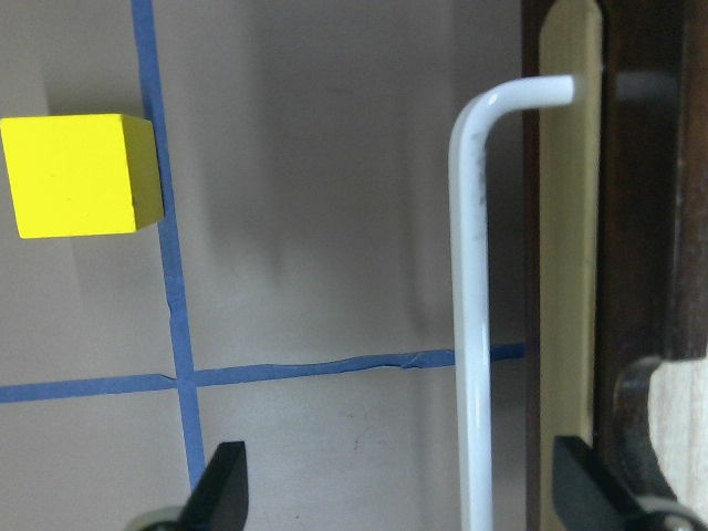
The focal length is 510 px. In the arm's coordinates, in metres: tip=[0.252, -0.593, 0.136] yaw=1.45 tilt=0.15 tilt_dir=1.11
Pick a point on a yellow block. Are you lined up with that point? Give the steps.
Yellow block: at (84, 176)
Spot straight below the gripper: (345, 327)
Gap right in the image ~ -0.116 m
Gap up in the image ~ 0.088 m
Image right, in the arm's axes = (cos(yaw), sin(yaw)) = (cos(1.45), sin(1.45)) = (0.121, 0.993)
Image up, in the arm's axes = (-sin(yaw), cos(yaw)) = (-0.993, 0.121)
Move = gap right * image right + gap up * image up = -0.116 * (0.121, 0.993) + 0.088 * (-0.993, 0.121) = (-0.101, -0.105) m
New position = tip + move = (0.252, -0.593) + (-0.101, -0.105) = (0.151, -0.698) m
Distance to move = sqrt((-0.101)**2 + (-0.105)**2) = 0.146 m
Lined up (within 0.02 m)? 0.146 >= 0.02, so no
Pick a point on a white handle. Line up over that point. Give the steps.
White handle: at (529, 93)
Spot straight below the gripper: (345, 327)
Gap right in the image ~ 0.034 m
Gap up in the image ~ 0.105 m
Image right, in the arm's axes = (cos(yaw), sin(yaw)) = (cos(1.45), sin(1.45)) = (0.121, 0.993)
Image up, in the arm's axes = (-sin(yaw), cos(yaw)) = (-0.993, 0.121)
Move = gap right * image right + gap up * image up = 0.034 * (0.121, 0.993) + 0.105 * (-0.993, 0.121) = (-0.100, 0.046) m
New position = tip + move = (0.252, -0.593) + (-0.100, 0.046) = (0.152, -0.547) m
Distance to move = sqrt((-0.100)**2 + 0.046**2) = 0.110 m
Already lined up (within 0.02 m)? 0.110 >= 0.02, so no
